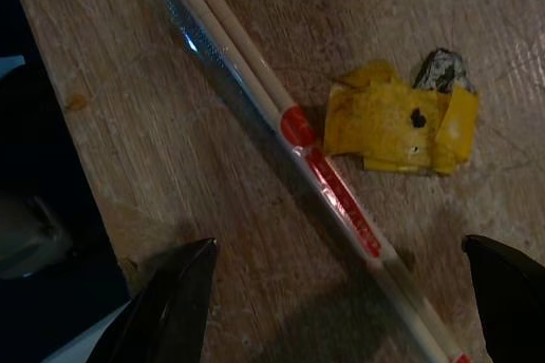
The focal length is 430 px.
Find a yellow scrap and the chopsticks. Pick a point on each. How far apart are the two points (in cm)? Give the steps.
Yellow scrap: at (399, 126), depth ≈ 11.4 cm
Chopsticks: at (309, 169), depth ≈ 11.3 cm
Difference in the image plane ≈ 2.6 cm
Depth difference = 11.4 - 11.3 = 0.1 cm
Straight-line distance = sqrt(difference in the image plane^2 + depth difference^2) = sqrt(2.6^2 + 0.1^2) = 2.6 cm
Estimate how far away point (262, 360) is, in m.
0.118
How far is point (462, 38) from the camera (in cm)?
12.2
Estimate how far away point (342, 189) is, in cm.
11.4
